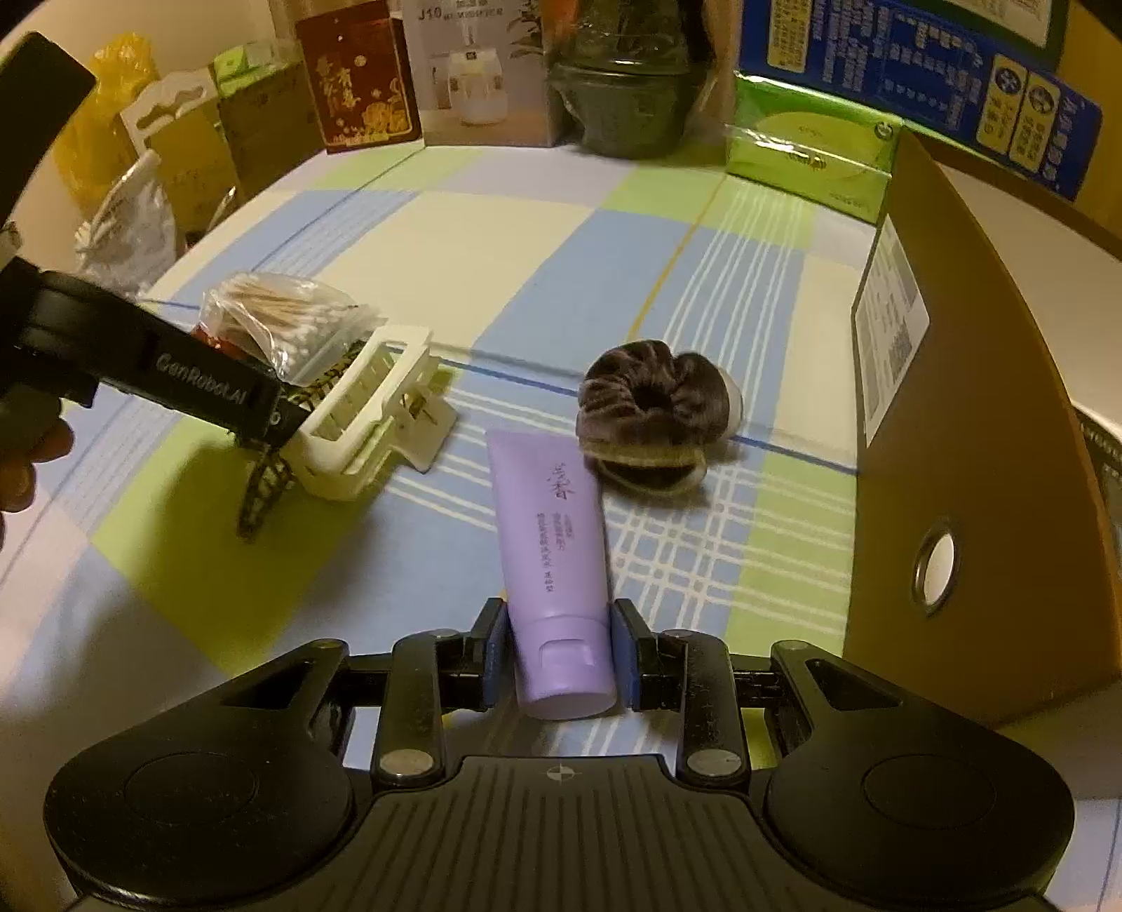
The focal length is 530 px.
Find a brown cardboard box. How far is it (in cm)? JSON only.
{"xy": [982, 457], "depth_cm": 9.1}
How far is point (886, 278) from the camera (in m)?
0.184
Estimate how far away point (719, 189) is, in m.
0.343
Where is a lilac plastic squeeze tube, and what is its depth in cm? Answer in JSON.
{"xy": [551, 555], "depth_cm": 13.9}
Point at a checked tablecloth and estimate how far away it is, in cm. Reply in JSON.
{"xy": [491, 232], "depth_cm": 31.2}
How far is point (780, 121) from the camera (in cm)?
29.4
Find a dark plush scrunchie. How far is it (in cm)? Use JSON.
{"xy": [653, 400], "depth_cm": 18.4}
